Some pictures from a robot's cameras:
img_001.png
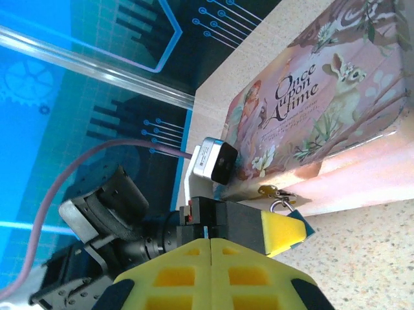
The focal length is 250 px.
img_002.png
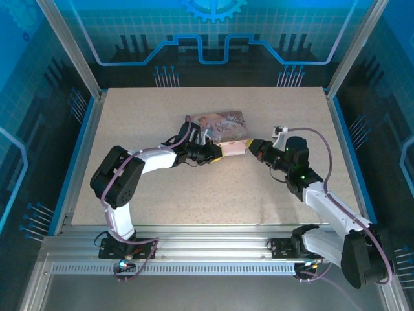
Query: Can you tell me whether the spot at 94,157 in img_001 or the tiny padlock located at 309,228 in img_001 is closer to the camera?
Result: tiny padlock located at 309,228 in img_001
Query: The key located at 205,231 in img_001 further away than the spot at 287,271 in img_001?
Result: yes
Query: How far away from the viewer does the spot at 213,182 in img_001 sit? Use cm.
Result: 26.9
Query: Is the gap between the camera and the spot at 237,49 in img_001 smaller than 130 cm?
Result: yes
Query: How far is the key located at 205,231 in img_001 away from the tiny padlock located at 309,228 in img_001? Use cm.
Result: 8.9
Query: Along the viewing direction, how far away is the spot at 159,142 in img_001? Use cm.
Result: 87.9
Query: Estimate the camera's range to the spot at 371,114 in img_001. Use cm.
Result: 15.1
